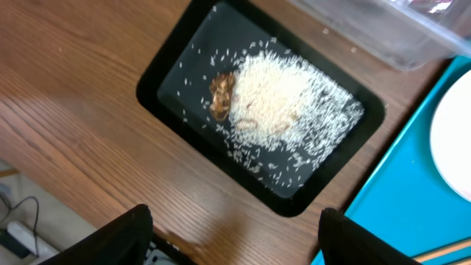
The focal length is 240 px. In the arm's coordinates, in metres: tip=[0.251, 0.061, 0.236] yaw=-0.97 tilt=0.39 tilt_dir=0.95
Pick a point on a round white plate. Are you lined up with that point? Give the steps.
Round white plate: at (450, 132)
Where the gripper would land: (259, 142)
Offset right in the picture ≈ 0.234 m
Offset up in the picture ≈ 0.019 m
Picture right, in the arm's axes = (cos(yaw), sin(yaw)) = (cos(-0.97), sin(-0.97)) = (0.565, -0.825)
Picture up, in the arm's axes = (-sin(yaw), cos(yaw)) = (0.825, 0.565)
Move = offset right × picture right + offset up × picture up = 0.234 × (0.565, -0.825) + 0.019 × (0.825, 0.565) = (0.148, -0.182) m
Goal = tip + move = (0.251, 0.061) + (0.148, -0.182) = (0.399, -0.121) m
Distance to move = √(0.148² + (-0.182)²) = 0.235 m
Lined up (within 0.02 m)? 0.235 ≥ 0.02, so no
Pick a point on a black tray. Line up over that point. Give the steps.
Black tray: at (204, 33)
Where the gripper would land: (259, 142)
Offset right in the picture ≈ -0.077 m
Offset up in the picture ≈ 0.148 m
Picture right, in the arm's axes = (cos(yaw), sin(yaw)) = (cos(-0.97), sin(-0.97)) = (0.565, -0.825)
Picture up, in the arm's axes = (-sin(yaw), cos(yaw)) = (0.825, 0.565)
Move = offset right × picture right + offset up × picture up = -0.077 × (0.565, -0.825) + 0.148 × (0.825, 0.565) = (0.079, 0.147) m
Goal = tip + move = (0.251, 0.061) + (0.079, 0.147) = (0.330, 0.208) m
Distance to move = √(0.079² + 0.147²) = 0.167 m
Already lined up (within 0.02 m)? 0.167 ≥ 0.02, so no
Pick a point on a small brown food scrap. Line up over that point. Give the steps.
Small brown food scrap: at (221, 87)
Where the gripper would land: (259, 142)
Offset right in the picture ≈ -0.048 m
Offset up in the picture ≈ 0.073 m
Picture right, in the arm's axes = (cos(yaw), sin(yaw)) = (cos(-0.97), sin(-0.97)) = (0.565, -0.825)
Picture up, in the arm's axes = (-sin(yaw), cos(yaw)) = (0.825, 0.565)
Move = offset right × picture right + offset up × picture up = -0.048 × (0.565, -0.825) + 0.073 × (0.825, 0.565) = (0.033, 0.081) m
Goal = tip + move = (0.251, 0.061) + (0.033, 0.081) = (0.284, 0.142) m
Distance to move = √(0.033² + 0.081²) = 0.087 m
Already lined up (within 0.02 m)? 0.087 ≥ 0.02, so no
